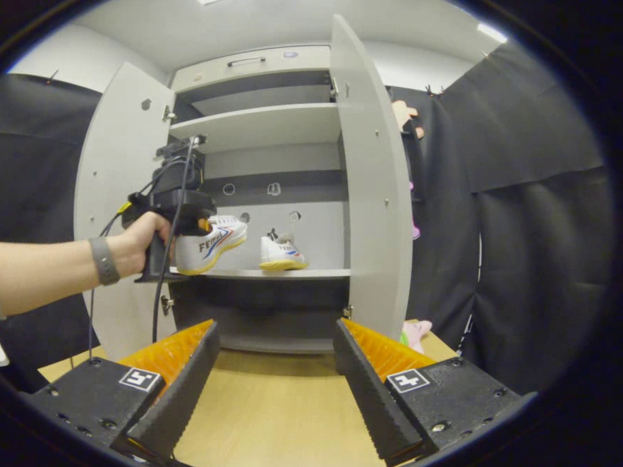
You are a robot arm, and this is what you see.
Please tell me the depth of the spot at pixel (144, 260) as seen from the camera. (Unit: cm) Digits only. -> 21.7
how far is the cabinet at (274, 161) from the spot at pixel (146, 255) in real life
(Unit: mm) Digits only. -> 649
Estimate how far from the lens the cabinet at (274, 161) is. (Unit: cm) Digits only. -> 77.7
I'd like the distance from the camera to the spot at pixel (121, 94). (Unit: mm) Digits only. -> 268
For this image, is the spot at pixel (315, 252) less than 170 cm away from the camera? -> Yes.
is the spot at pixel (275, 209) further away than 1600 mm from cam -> No.
